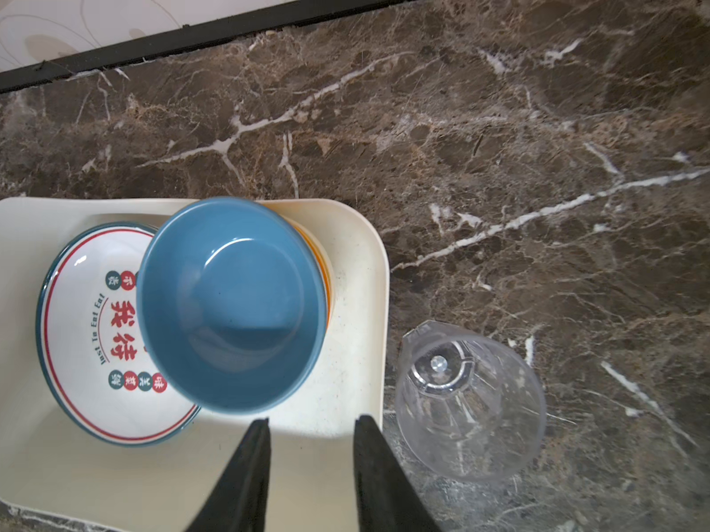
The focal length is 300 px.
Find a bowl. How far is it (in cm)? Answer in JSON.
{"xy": [231, 281], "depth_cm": 20.5}
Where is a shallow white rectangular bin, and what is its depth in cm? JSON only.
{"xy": [51, 470], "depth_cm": 29.5}
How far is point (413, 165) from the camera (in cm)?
26.5
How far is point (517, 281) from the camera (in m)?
0.252
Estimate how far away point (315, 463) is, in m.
0.284
